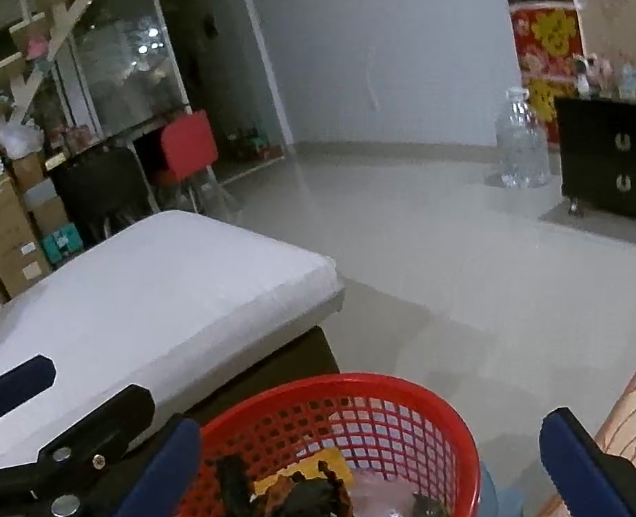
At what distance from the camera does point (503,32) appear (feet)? Somewhere near 5.4ft.
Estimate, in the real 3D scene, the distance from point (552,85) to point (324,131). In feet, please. Approximately 6.7ft.
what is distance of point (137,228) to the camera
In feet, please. That's 3.4ft.
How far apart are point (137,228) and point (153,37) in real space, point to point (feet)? The distance is about 9.4ft.
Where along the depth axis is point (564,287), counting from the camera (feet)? 3.3ft from the camera.
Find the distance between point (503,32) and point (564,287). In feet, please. Estimated: 4.3ft.
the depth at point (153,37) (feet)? Looks like 10.0ft.
